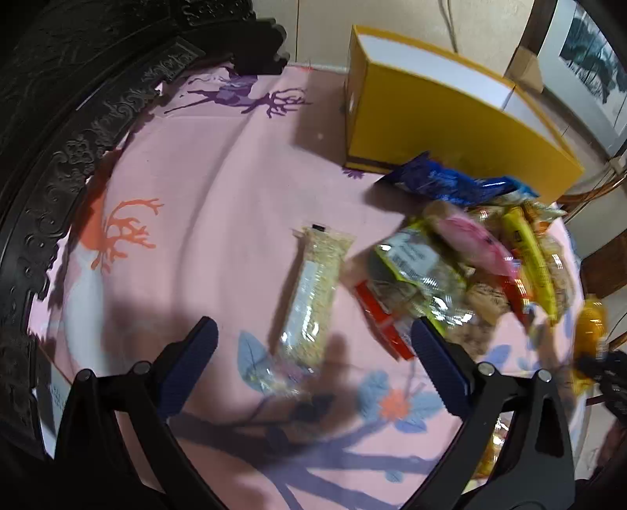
Input: If you measured straight from the surface at (316, 237) to the surface at (428, 406) with a ruler, what would you get?
Output: My estimate is 0.166 m.
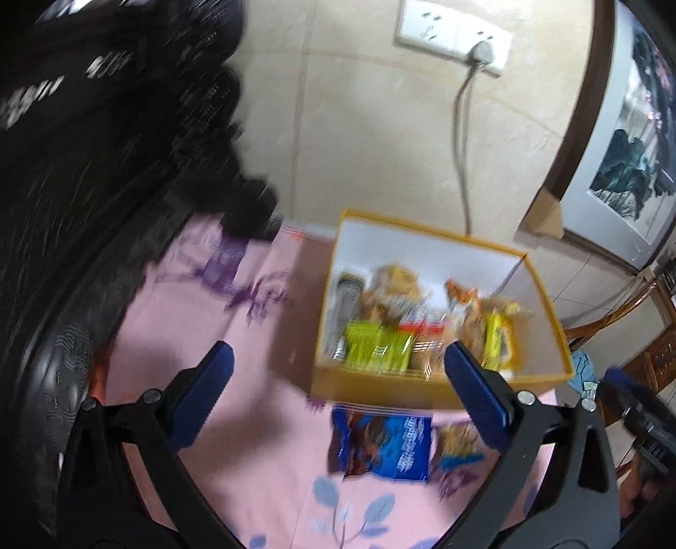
Input: If you measured straight from the surface at (143, 388) to the surface at (253, 182) with a ruler, what would you get?
Output: My estimate is 0.347 m.
